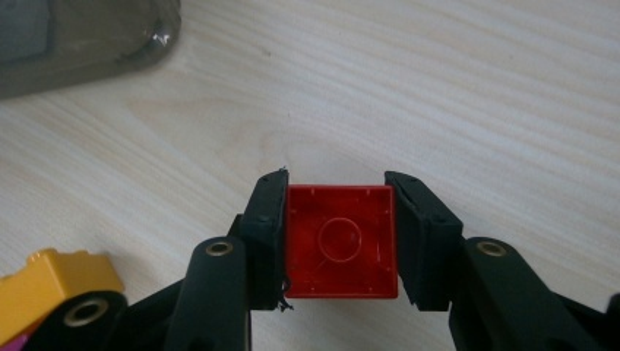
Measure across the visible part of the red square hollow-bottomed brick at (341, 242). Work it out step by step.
Actual size ≈ 3.0 cm
Endpoints: (341, 186), (341, 297)
Size in the image = 297 − 186 = 111 px
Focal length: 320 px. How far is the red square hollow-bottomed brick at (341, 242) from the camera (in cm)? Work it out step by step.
Distance from the camera = focal length × actual size ÷ size in the image = 320 × 3.0 ÷ 111 = 8.6 cm
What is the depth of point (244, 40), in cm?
17.0
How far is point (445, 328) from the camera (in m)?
0.12
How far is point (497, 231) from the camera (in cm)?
13.3
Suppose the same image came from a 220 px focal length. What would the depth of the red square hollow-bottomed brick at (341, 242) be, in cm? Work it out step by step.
Distance from the camera = focal length × actual size ÷ size in the image = 220 × 3.0 ÷ 111 = 5.9 cm
